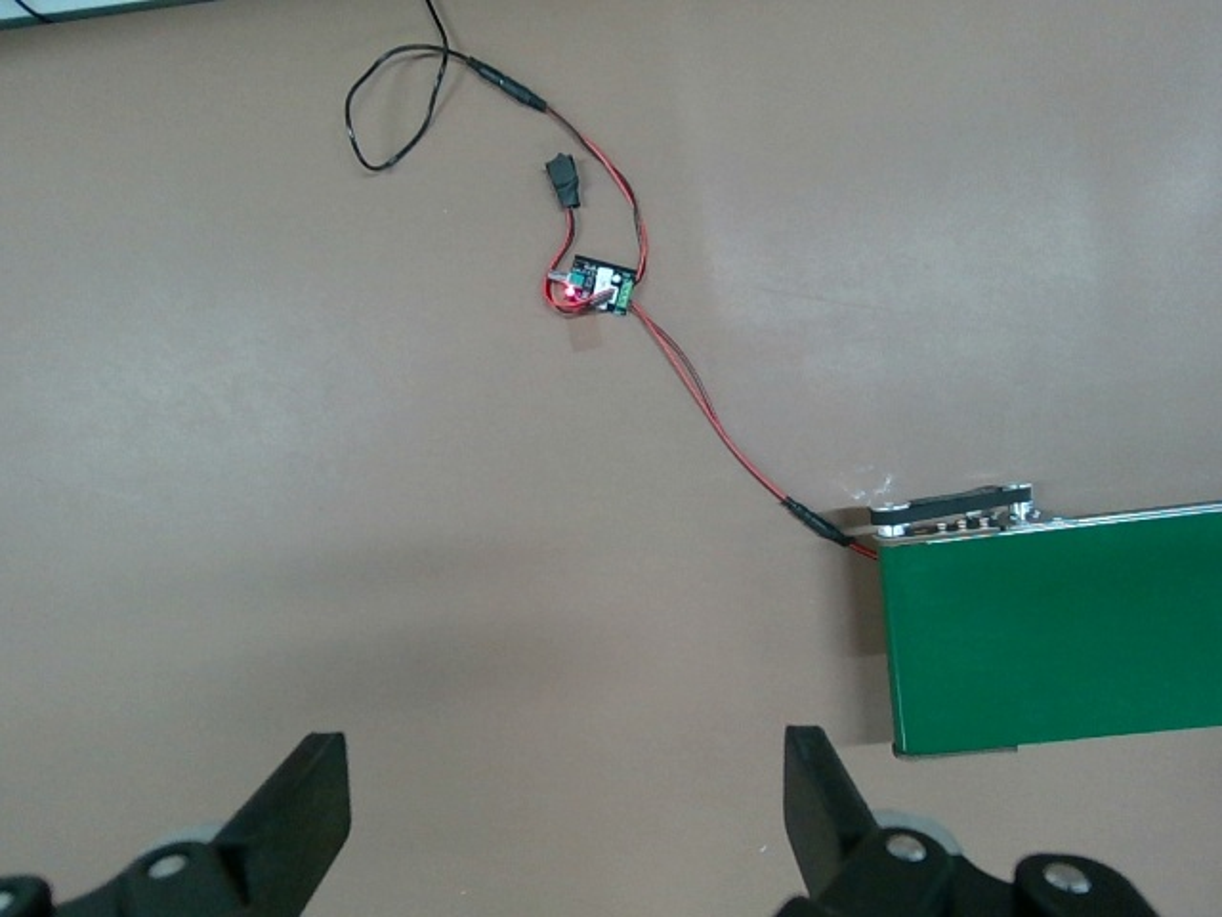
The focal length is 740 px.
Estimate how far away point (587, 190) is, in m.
0.565
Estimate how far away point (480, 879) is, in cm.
61.0
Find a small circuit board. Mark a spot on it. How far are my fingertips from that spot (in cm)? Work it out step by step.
Where the fingertips would meet: at (570, 746), depth ≈ 16.4 cm
Small circuit board: at (608, 281), depth ≈ 56.0 cm
Forward = object depth − fingertip depth = 56.0 − 16.4 = 39.6 cm
Right of the fingertips ≈ 0.4 cm
Down from the fingertips ≈ -20.2 cm
Straight-line distance = √(forward² + right² + down²) = √(39.6² + 0.4² + (-20.2)²) = 44.5 cm
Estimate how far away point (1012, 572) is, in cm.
50.1
